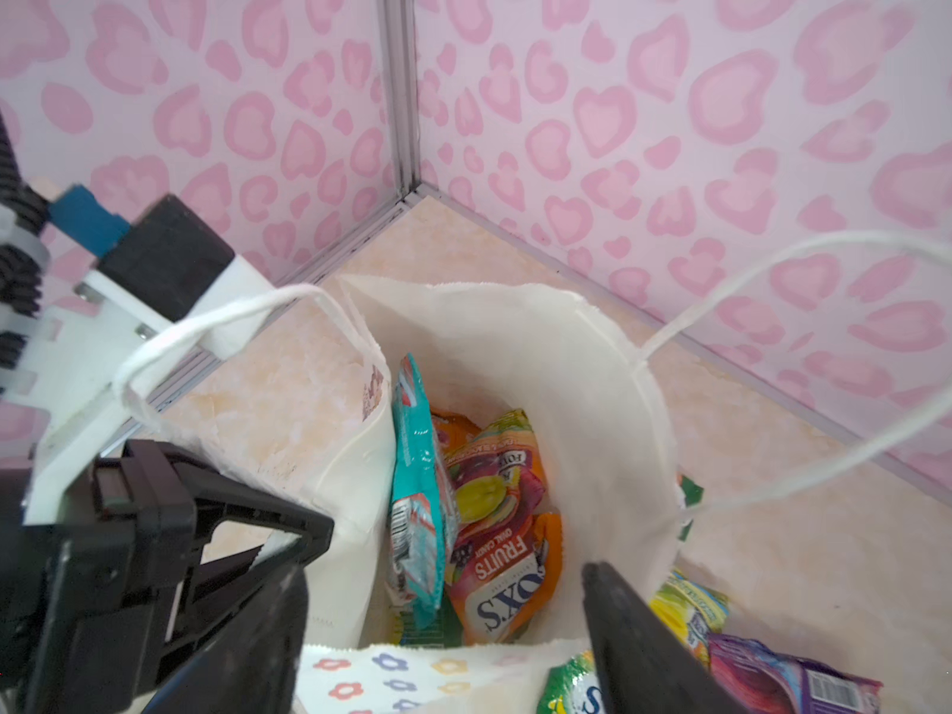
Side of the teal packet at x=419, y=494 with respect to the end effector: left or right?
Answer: Going by the photo, left.
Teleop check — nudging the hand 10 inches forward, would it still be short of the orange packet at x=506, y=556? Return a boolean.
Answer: false
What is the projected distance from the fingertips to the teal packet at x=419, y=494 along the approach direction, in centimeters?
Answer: About 10.1 centimeters along the axis.
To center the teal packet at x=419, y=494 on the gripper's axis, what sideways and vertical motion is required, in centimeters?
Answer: The in-plane displacement from the gripper axis to the teal packet at x=419, y=494 amounts to 1.0 centimeters to the left and 7.2 centimeters down.
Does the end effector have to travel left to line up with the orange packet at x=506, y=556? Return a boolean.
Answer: false
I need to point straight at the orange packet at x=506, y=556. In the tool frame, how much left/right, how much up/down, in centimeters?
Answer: Shift 4.9 centimeters to the right and 16.8 centimeters down.
